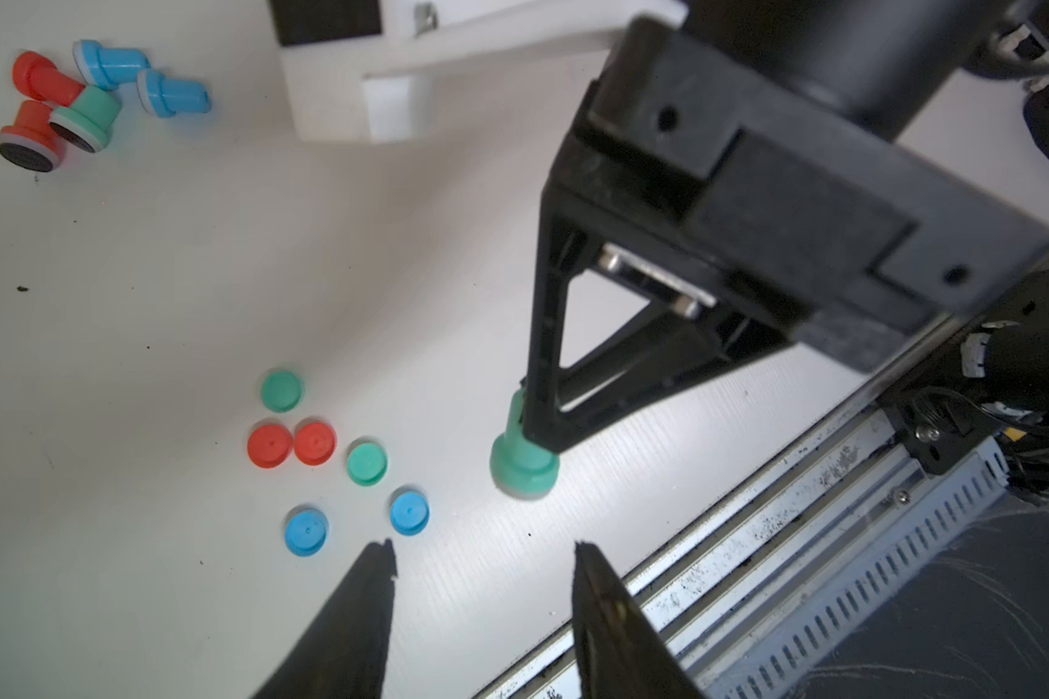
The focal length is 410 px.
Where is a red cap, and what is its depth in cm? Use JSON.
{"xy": [269, 446], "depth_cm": 26.7}
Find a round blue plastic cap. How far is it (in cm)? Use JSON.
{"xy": [305, 536], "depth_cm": 26.5}
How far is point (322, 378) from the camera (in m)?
0.28
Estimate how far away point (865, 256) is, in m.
0.07
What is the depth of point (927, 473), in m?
0.32
